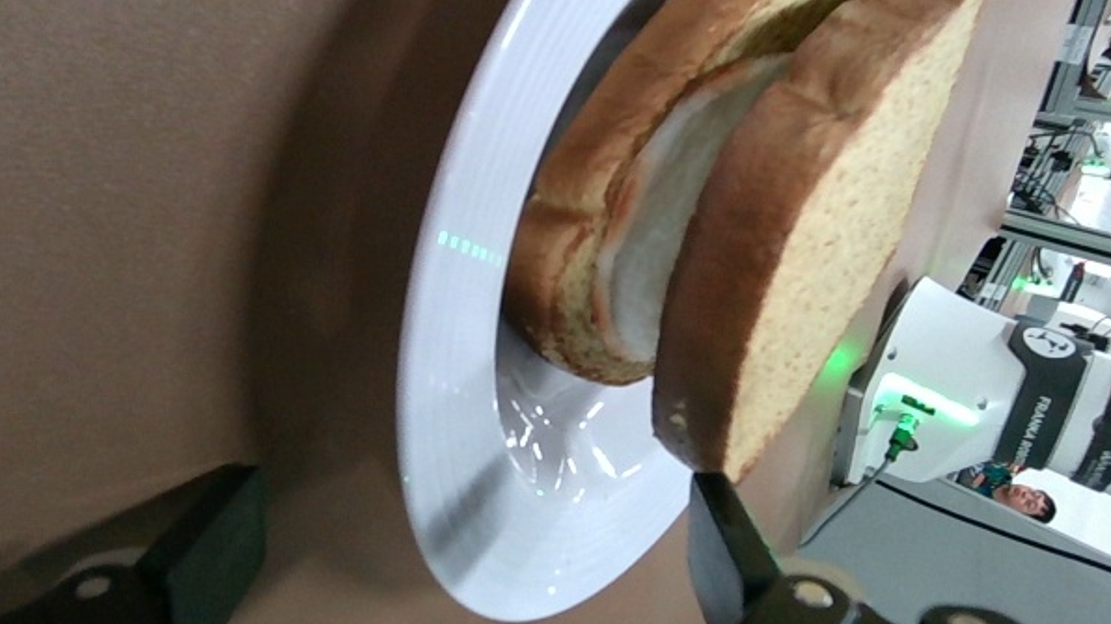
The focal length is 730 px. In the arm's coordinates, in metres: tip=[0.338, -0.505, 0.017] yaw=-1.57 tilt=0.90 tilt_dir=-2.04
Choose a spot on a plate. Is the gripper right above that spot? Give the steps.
Plate: at (539, 481)
Where the gripper would land: (476, 512)
Gap right in the image: about 0.024 m
Gap up in the image: about -0.009 m (measured in the arm's xy plane; from this camera angle, the point appears above the landing spot)
Image right, in the arm's axes = (cos(yaw), sin(yaw)) = (cos(-1.57), sin(-1.57)) = (0.001, -1.000)
Image up, in the arm's axes = (-sin(yaw), cos(yaw)) = (1.000, 0.001)
Move = gap right * image right + gap up * image up = 0.024 * (0.001, -1.000) + (-0.009) * (1.000, 0.001) = (-0.009, -0.024) m
Goal = tip + move = (0.338, -0.505) + (-0.009, -0.024) = (0.329, -0.529) m
Length of the move = sqrt((-0.009)^2 + (-0.024)^2) = 0.026 m
Lined up (within 0.02 m)? 0.026 >= 0.02, so no
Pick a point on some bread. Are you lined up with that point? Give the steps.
Bread: at (808, 192)
Where the gripper would land: (476, 512)
Gap right in the image: about 0.043 m
Gap up in the image: about 0.077 m
Image right, in the arm's axes = (cos(yaw), sin(yaw)) = (cos(-1.57), sin(-1.57)) = (0.001, -1.000)
Image up, in the arm's axes = (-sin(yaw), cos(yaw)) = (1.000, 0.001)
Move = gap right * image right + gap up * image up = 0.043 * (0.001, -1.000) + 0.077 * (1.000, 0.001) = (0.077, -0.043) m
Goal = tip + move = (0.338, -0.505) + (0.077, -0.043) = (0.415, -0.548) m
Length of the move = sqrt(0.077^2 + (-0.043)^2) = 0.088 m
Lined up (within 0.02 m)? 0.088 >= 0.02, so no
